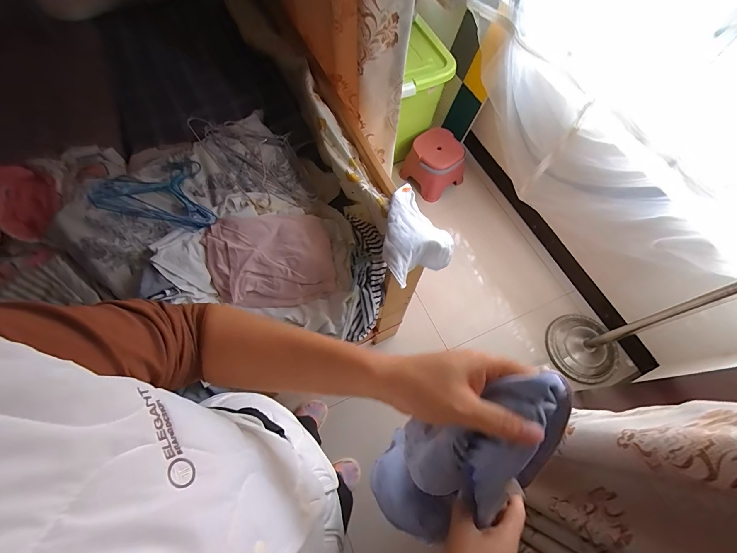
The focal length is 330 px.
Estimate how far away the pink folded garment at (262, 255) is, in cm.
82.9
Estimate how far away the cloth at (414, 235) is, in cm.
69.2
